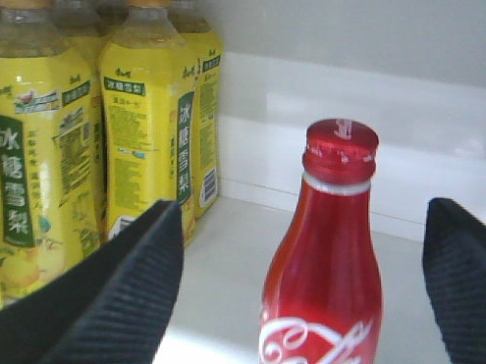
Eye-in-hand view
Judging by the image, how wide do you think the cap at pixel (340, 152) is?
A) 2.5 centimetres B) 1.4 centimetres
A)

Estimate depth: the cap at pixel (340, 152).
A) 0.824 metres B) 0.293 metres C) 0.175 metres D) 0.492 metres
C)

